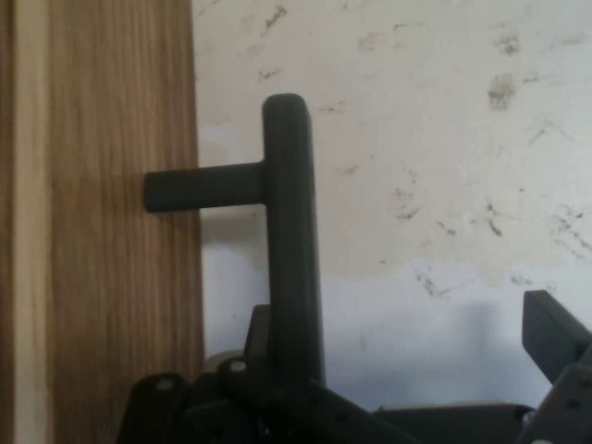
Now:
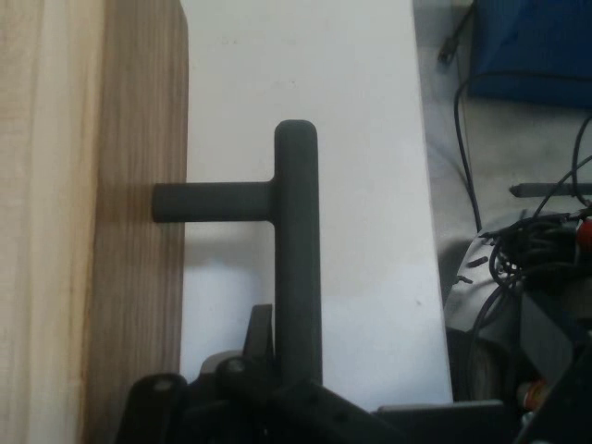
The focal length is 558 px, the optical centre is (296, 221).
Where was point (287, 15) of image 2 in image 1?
out of view
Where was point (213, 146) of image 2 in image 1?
out of view
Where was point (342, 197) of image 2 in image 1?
out of view
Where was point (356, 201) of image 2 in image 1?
out of view
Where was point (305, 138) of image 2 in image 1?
moved
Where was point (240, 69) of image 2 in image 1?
out of view
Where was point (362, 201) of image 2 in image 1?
out of view
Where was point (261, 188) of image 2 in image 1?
moved
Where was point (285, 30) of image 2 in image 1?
out of view
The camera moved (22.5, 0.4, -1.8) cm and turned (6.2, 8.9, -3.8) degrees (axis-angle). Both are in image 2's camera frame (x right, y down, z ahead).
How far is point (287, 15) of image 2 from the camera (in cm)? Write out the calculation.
In image 1: out of view, so can't triangulate
Depth ≈ 28.2 cm
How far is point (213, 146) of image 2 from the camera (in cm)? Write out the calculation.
In image 1: out of view, so can't triangulate
Depth ≈ 26.8 cm
